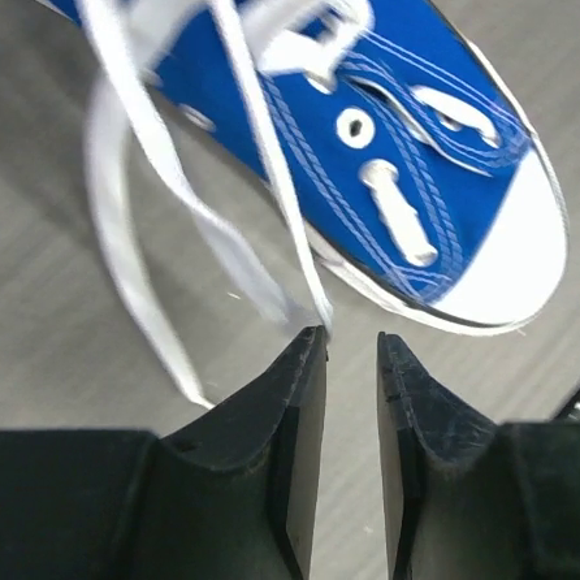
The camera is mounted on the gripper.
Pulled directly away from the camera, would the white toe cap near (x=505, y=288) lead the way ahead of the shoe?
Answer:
yes
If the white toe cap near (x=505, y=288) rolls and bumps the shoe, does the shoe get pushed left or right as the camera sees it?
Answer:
left
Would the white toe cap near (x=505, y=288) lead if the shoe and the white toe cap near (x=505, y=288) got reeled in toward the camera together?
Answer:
no
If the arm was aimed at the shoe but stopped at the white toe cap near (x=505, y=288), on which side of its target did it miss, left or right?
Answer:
right
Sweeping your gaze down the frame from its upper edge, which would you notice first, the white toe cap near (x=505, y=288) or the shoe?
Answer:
the shoe
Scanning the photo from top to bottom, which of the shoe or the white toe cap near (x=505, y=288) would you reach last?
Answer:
the white toe cap
